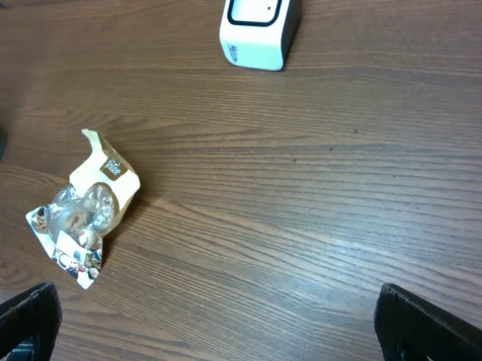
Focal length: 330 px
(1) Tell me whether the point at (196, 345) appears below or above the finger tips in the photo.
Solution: In the photo, the point at (196, 345) is below the finger tips.
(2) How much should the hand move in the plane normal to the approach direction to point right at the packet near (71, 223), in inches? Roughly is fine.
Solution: Move 8 in left and 7 in down.
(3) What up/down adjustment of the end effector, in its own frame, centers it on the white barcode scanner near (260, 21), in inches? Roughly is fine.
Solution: Shift 3 in up.
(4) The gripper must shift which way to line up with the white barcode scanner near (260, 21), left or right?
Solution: I'd say right.
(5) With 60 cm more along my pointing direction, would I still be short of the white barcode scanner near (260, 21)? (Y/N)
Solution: N
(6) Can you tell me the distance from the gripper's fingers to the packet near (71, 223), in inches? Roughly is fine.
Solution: approx 17 in
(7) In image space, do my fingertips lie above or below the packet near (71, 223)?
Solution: In the photo, the fingertips are below the packet near (71, 223).
